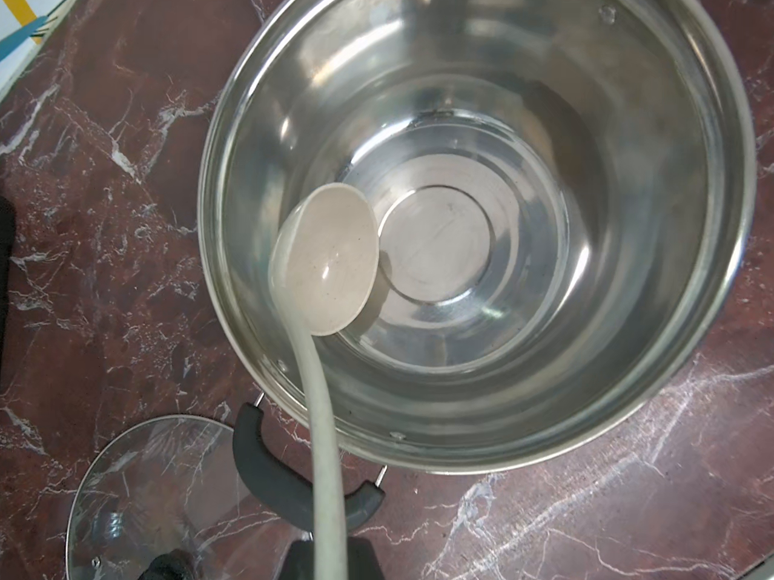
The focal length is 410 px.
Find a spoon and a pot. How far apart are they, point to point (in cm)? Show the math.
Spoon: at (329, 257), depth ≈ 25.6 cm
Pot: at (659, 263), depth ≈ 20.6 cm
Gap in the image plane ≈ 16.7 cm
Depth gap = 25.6 − 20.6 = 5.0 cm
Total distance = √(gap in the image plane² + depth gap²) = √(16.7² + 5.0²) = 17.4 cm
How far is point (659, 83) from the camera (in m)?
0.20
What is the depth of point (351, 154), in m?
0.31
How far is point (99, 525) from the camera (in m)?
0.38
